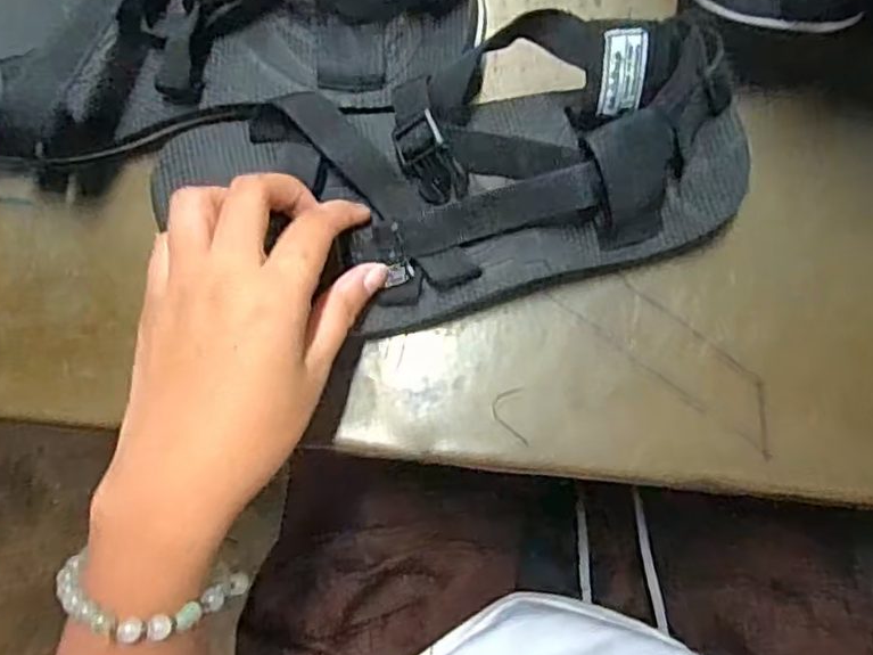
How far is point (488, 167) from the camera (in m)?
0.297
